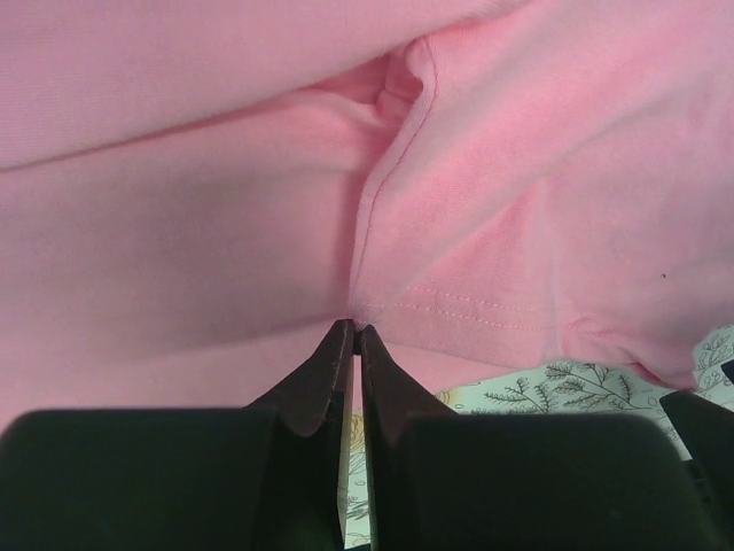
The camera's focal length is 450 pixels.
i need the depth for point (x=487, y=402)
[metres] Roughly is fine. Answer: 0.21 m.
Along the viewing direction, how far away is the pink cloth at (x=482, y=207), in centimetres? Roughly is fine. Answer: 14 cm.
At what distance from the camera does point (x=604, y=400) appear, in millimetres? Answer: 234 mm.
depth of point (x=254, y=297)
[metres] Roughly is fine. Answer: 0.15 m.
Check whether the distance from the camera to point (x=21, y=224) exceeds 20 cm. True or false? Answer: False.
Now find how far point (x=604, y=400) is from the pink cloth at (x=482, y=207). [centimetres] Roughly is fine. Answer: 16 cm.
